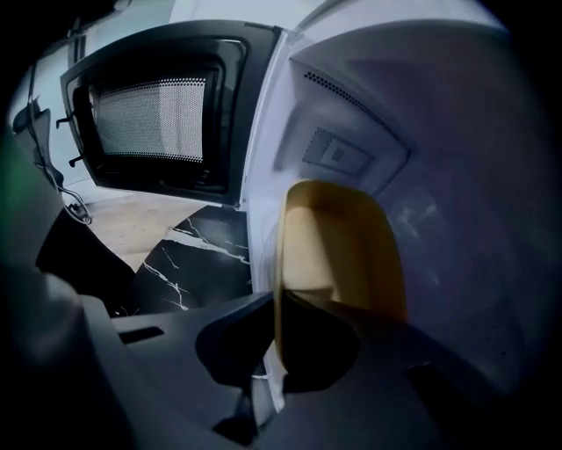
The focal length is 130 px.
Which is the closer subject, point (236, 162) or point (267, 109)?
point (267, 109)

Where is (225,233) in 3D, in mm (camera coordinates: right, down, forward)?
(-91, 17, 206)

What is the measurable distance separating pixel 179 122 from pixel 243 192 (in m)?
0.136

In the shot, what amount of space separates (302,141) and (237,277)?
0.693 ft

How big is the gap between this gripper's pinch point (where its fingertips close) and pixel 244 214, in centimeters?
15.4

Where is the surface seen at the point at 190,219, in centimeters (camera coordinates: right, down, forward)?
(-15.0, -0.6, 19.5)

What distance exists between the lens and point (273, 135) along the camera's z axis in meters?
0.148

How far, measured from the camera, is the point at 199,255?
0.574ft

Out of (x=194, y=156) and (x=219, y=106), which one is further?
(x=194, y=156)

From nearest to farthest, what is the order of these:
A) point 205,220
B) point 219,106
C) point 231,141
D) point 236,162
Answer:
point 219,106
point 231,141
point 236,162
point 205,220

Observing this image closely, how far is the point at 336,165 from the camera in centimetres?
19.8

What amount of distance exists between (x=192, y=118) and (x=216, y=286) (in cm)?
22.0

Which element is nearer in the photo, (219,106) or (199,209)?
(219,106)

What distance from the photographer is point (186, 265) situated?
0.525 feet

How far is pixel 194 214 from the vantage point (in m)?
0.201

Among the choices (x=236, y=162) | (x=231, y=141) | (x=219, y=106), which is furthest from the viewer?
(x=236, y=162)

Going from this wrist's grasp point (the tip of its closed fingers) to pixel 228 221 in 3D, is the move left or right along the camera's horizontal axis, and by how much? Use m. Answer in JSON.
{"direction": "left", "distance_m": 0.082}

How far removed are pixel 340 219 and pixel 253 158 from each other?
0.452ft

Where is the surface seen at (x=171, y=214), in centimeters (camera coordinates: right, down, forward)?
(-18.5, -1.3, 18.5)

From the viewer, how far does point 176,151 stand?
0.145 m

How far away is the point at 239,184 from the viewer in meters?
0.191

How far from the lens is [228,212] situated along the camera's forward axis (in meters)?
0.224

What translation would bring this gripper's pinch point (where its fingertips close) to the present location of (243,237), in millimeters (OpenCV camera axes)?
(-55, -29, 105)

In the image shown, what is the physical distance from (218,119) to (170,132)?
2.90 inches

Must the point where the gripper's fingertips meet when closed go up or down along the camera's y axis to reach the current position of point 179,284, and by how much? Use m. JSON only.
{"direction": "down", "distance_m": 0.030}

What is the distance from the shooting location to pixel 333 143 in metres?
0.168

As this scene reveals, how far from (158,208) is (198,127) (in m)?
0.154
